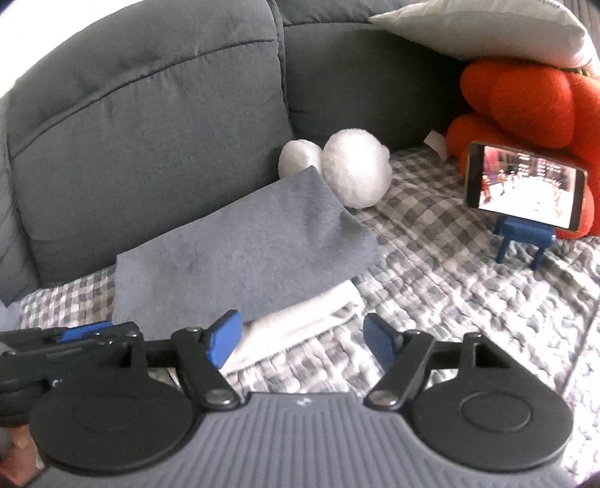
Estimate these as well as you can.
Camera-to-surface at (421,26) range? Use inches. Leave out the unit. 12.3
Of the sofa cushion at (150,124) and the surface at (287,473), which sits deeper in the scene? sofa cushion at (150,124)
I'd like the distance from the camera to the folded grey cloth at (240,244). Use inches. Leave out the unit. 10.6
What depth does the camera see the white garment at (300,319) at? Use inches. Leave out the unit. 9.7
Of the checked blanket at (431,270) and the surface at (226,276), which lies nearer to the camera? surface at (226,276)
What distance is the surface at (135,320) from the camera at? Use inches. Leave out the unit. 9.0
